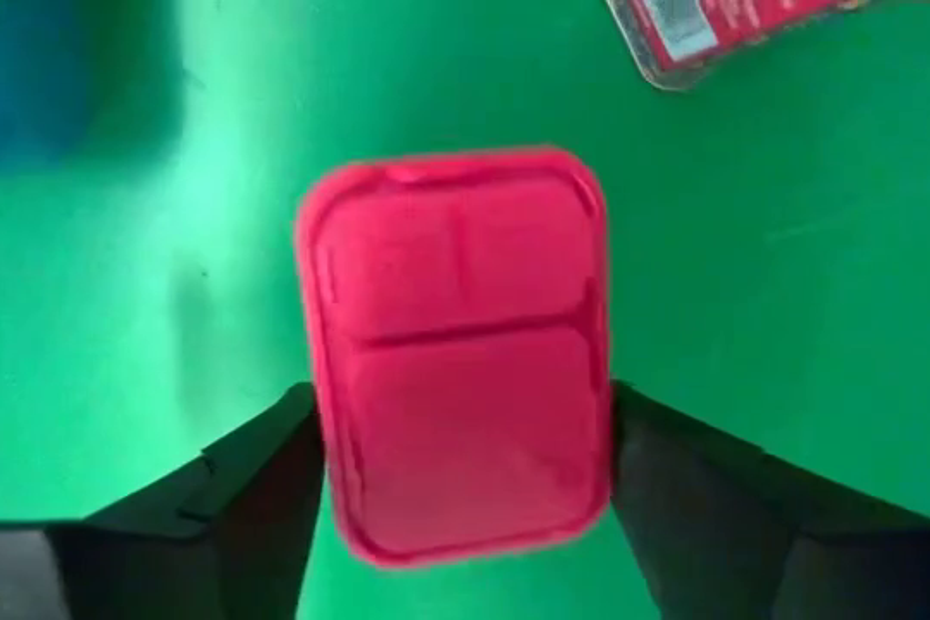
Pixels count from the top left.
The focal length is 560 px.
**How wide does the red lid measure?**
About 4.6 cm.

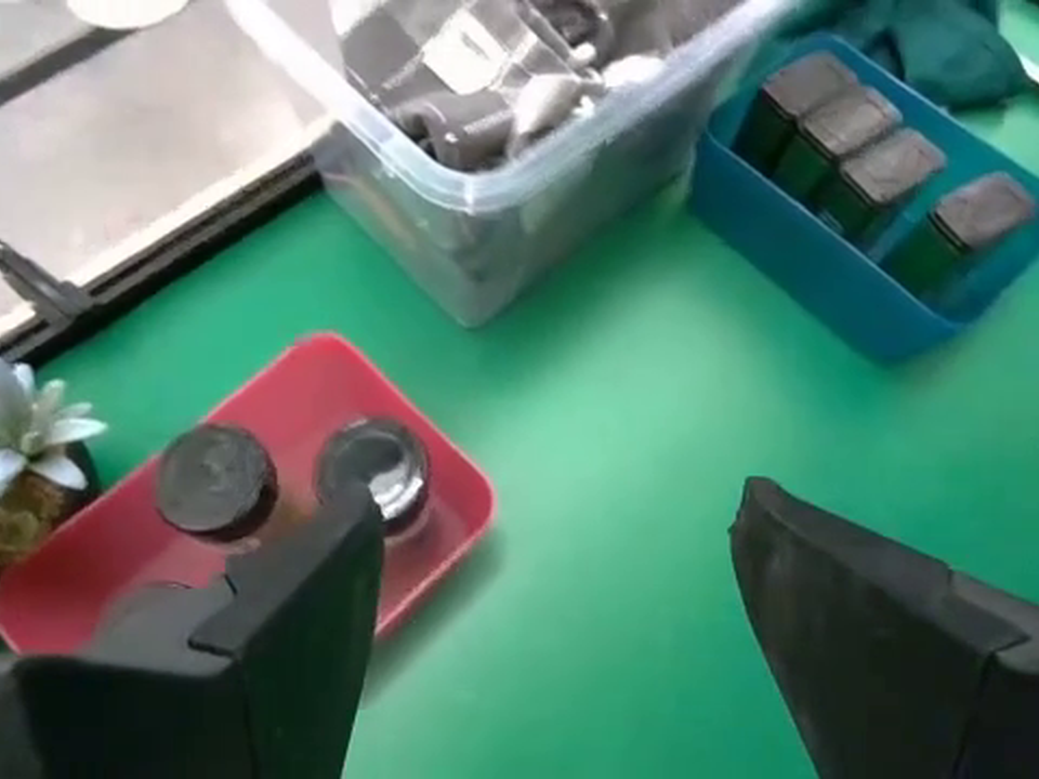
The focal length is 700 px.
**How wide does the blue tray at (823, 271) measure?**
About 18.4 cm.

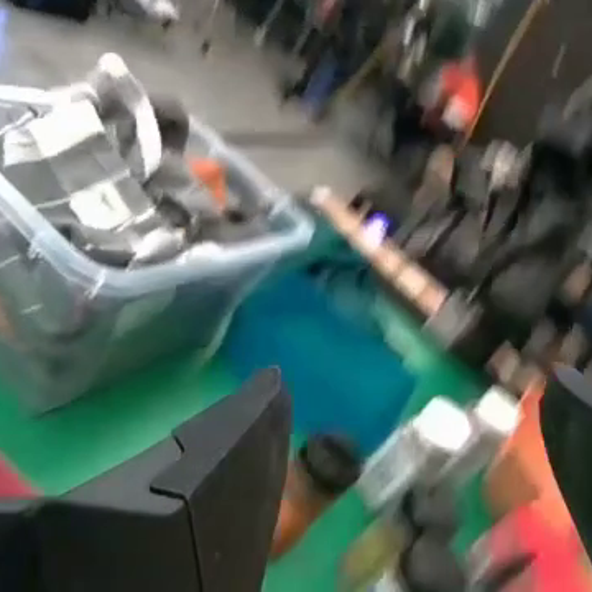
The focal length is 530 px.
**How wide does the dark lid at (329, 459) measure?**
About 3.5 cm.

